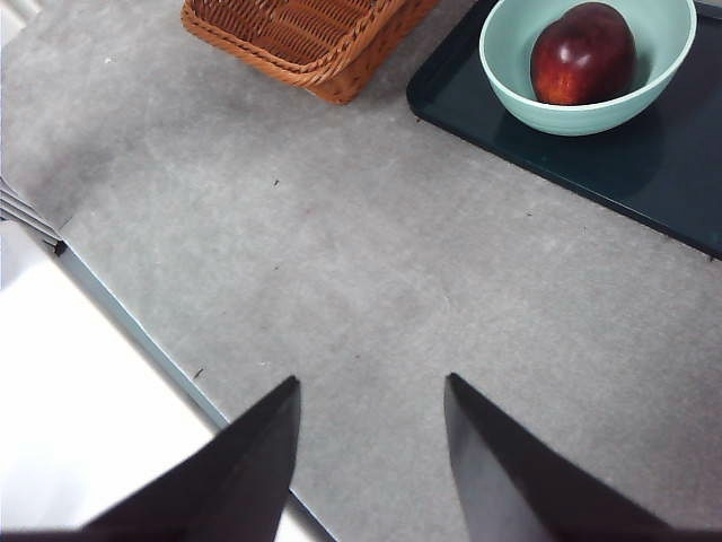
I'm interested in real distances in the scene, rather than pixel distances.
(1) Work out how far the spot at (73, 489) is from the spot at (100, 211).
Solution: About 9.2 inches apart.
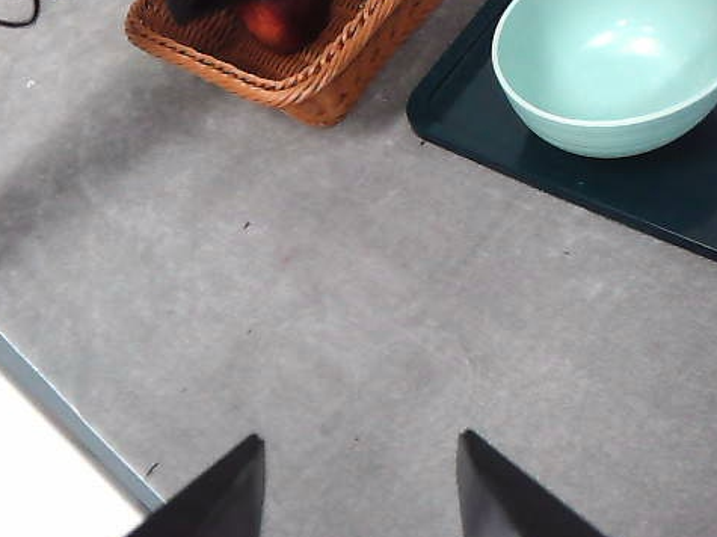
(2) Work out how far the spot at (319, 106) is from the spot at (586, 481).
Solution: About 10.6 inches apart.
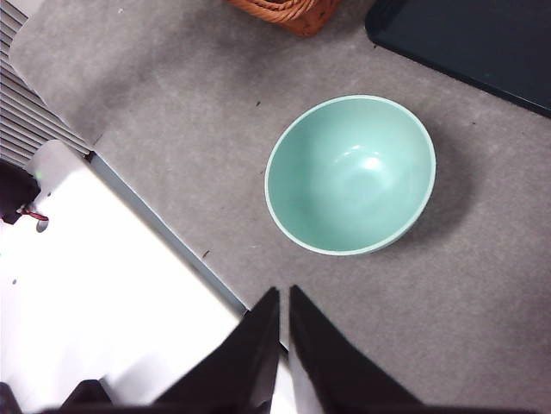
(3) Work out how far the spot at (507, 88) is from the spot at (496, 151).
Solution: About 2.0 inches apart.
